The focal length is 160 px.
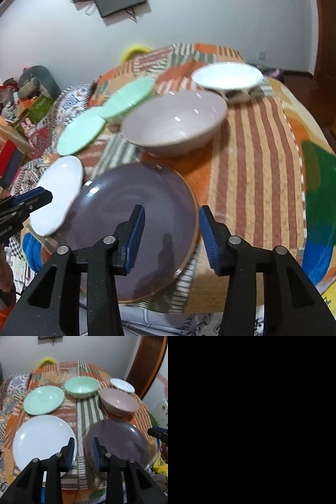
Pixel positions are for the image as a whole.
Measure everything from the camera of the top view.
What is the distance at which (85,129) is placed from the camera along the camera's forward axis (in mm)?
409

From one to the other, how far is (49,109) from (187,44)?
56.06 inches

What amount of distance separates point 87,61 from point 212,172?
1634 mm

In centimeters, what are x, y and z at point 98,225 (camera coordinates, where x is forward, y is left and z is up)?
(19.6, 9.7, -7.9)

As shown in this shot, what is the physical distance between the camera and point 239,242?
2.77 inches

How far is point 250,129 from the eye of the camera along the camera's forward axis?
0.218 meters

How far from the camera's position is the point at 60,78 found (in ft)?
3.946

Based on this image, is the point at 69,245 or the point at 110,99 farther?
the point at 110,99

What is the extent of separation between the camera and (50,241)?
21.2 cm

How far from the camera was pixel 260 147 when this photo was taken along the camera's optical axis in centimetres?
19.6

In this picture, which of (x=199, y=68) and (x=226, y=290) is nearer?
(x=226, y=290)

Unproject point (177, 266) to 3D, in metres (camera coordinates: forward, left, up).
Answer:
(0.128, -0.009, -0.092)

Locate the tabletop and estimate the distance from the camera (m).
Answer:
(253, 160), 0.189 m

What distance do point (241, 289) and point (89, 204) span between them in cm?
22.9

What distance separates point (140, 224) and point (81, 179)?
8.79 inches

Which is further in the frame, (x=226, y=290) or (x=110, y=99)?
(x=110, y=99)

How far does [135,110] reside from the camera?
0.859 feet

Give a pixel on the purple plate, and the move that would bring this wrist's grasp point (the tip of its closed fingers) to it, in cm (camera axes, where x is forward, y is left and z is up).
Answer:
(158, 211), offset (5.6, 1.5, -1.1)

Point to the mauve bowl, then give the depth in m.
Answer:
(175, 124), 0.269 m

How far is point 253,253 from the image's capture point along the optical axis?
6.1 cm
